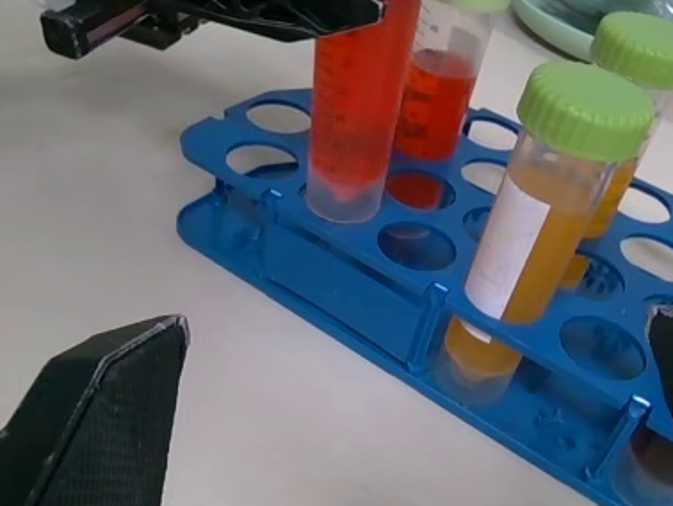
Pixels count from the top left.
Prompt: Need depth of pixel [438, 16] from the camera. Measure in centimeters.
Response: 25.9

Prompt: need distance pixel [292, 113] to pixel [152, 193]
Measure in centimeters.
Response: 7.4

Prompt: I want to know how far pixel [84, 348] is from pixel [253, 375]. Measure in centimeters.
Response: 17.0

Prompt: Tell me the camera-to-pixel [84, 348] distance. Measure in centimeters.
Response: 7.9

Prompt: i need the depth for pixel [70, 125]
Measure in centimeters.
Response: 34.5

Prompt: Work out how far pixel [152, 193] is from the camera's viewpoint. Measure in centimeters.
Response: 31.6

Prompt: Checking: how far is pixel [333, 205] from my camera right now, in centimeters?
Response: 24.6

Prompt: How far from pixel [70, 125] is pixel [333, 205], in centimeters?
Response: 16.7

